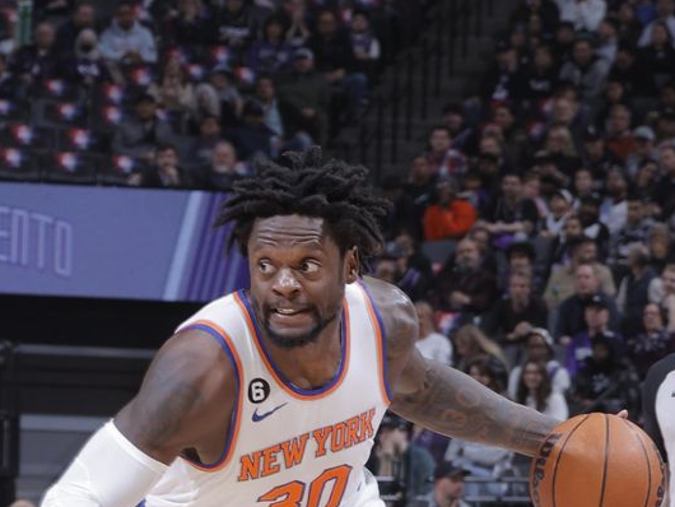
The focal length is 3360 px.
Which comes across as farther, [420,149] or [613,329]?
[420,149]

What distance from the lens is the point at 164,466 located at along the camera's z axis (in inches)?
337

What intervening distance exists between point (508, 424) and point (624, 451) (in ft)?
1.45

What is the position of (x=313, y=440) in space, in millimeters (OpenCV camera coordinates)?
(-65, 512, 9201)

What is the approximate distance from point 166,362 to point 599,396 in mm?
14854

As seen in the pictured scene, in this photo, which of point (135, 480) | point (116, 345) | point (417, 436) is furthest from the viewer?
point (116, 345)

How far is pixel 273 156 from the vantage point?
31.8 metres

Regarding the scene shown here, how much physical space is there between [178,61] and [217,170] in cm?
297

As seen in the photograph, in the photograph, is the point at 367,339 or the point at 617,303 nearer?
the point at 367,339

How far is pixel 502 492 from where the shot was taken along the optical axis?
853 inches

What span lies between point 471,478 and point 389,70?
16394mm

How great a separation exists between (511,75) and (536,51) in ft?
1.21

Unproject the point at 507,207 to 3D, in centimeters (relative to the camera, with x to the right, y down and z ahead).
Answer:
(150, -41, 2958)

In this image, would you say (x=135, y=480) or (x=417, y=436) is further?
(x=417, y=436)

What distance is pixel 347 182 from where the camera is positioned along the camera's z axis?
9210mm

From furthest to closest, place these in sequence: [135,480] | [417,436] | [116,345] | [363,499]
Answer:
[116,345], [417,436], [363,499], [135,480]

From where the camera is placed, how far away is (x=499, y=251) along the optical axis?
28.6 m

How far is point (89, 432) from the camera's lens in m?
30.4

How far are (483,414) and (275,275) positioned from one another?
4.73 ft

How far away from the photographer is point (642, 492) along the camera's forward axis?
975 cm

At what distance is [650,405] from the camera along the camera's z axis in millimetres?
11197

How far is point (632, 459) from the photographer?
9777mm

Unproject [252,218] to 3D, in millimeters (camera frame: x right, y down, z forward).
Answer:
(-232, -96, 9217)
